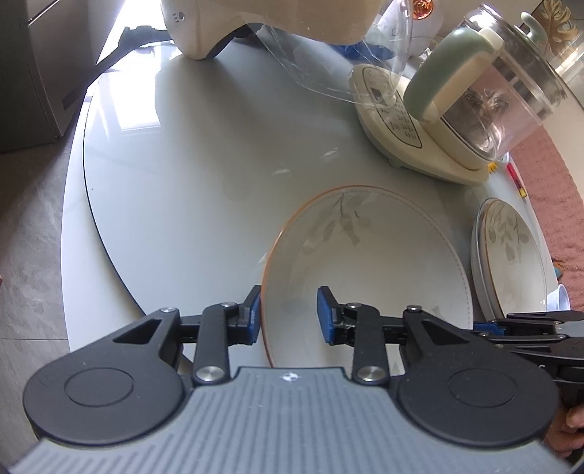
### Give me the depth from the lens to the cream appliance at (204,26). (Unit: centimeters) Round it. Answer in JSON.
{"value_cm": 21}

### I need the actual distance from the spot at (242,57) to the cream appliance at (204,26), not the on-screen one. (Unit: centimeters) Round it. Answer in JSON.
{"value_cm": 8}

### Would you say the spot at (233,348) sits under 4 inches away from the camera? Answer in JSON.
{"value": false}

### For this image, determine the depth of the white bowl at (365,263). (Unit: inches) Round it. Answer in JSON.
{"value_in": 8}

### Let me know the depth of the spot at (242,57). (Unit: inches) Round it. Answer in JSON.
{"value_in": 12}

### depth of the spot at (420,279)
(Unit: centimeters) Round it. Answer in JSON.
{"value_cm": 22}

